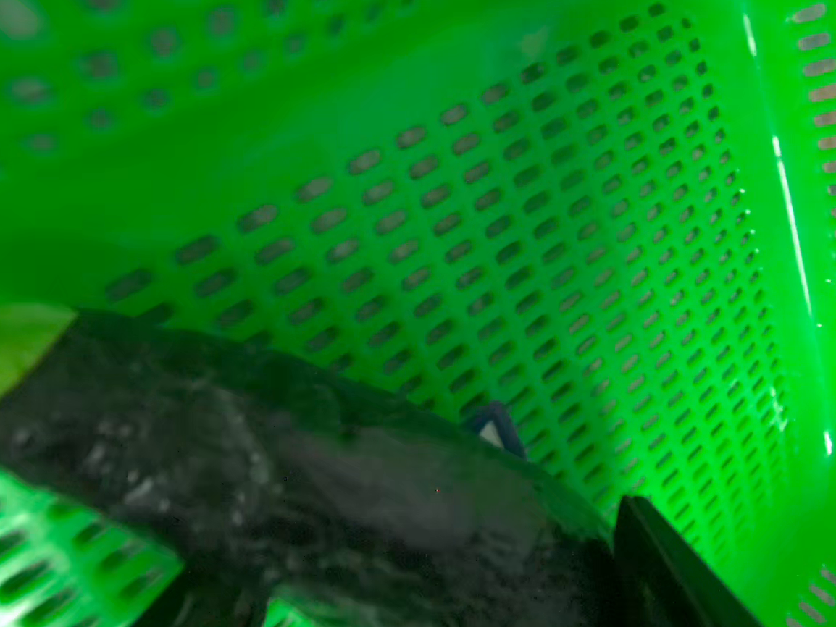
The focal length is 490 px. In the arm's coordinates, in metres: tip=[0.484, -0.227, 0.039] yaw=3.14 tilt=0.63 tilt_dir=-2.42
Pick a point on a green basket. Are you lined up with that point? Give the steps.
Green basket: pixel (532, 185)
Where the gripper would land if lowered straight down: (413, 475)
Error right in the image ~ 0.032 m
Error up in the image ~ 0.062 m
Image right, in the arm's axes = (cos(yaw), sin(yaw)) = (cos(3.14), sin(3.14)) = (-1.000, 0.002)
Image up, in the arm's axes = (-sin(yaw), cos(yaw)) = (-0.002, -1.000)
Move = error right * image right + error up * image up = 0.032 * (-1.000, 0.002) + 0.062 * (-0.002, -1.000) = (-0.032, -0.062) m
Target = tip + move = (0.484, -0.227) + (-0.032, -0.062) = (0.452, -0.289) m
Distance to move = sqrt((-0.032)**2 + (-0.062)**2) = 0.070 m
Lined up (within 0.02 m)? 0.070 >= 0.02, so no
